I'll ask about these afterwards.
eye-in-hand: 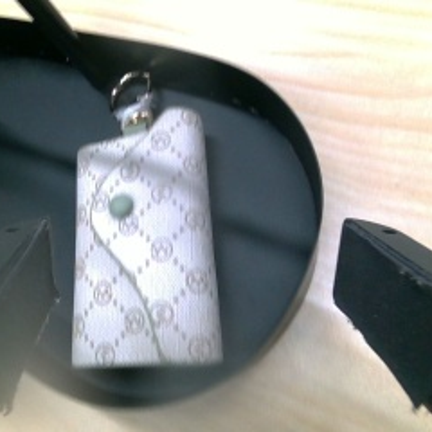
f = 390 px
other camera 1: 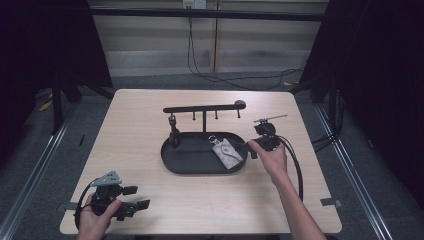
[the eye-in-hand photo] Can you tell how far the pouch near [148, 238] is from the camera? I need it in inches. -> 6.0
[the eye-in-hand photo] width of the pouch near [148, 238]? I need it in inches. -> 2.3
